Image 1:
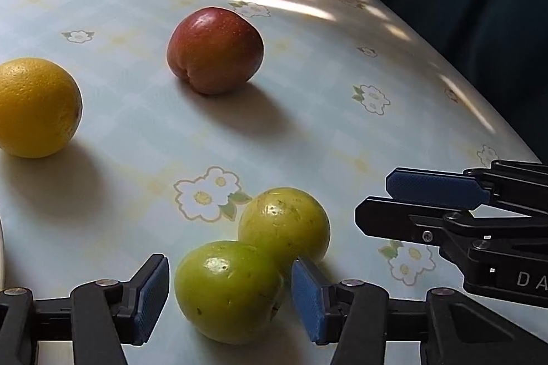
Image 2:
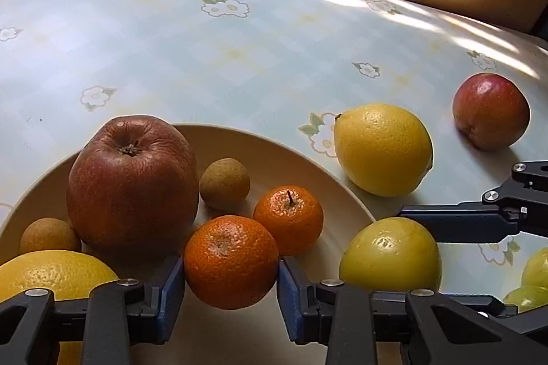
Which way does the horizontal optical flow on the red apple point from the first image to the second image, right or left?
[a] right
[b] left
[a]

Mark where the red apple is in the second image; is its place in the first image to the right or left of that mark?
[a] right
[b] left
[b]

